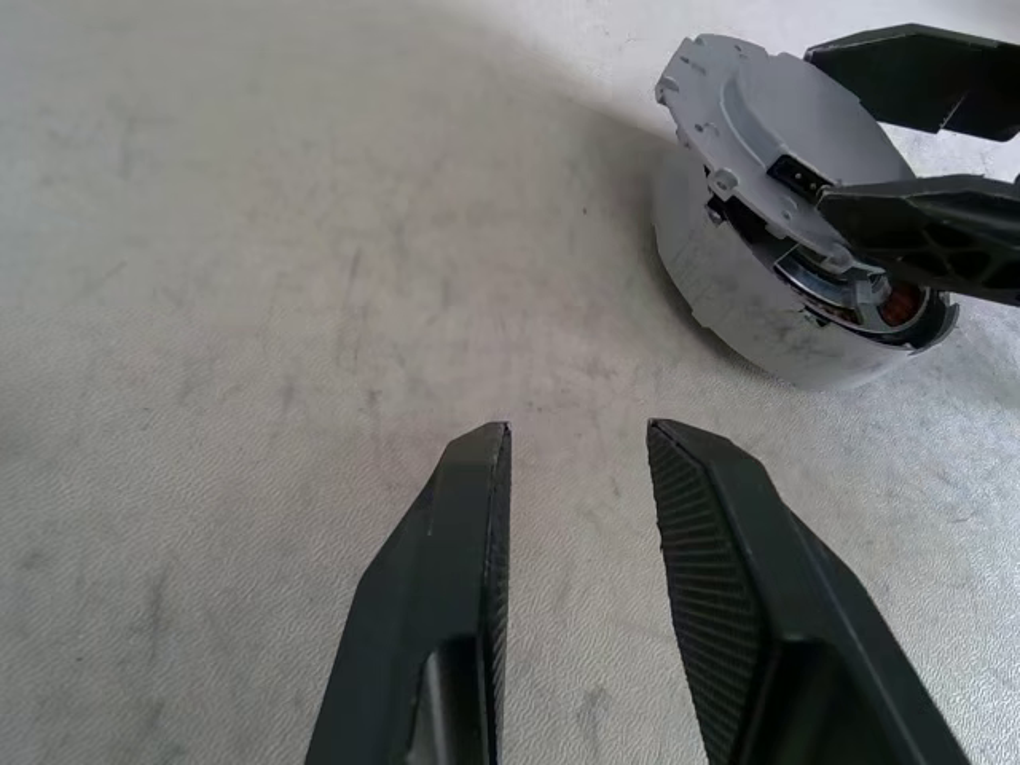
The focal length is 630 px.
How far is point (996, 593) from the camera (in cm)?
16.3
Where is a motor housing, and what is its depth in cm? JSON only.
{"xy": [749, 294], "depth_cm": 15.3}
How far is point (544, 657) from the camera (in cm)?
11.5
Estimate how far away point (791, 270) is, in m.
0.148
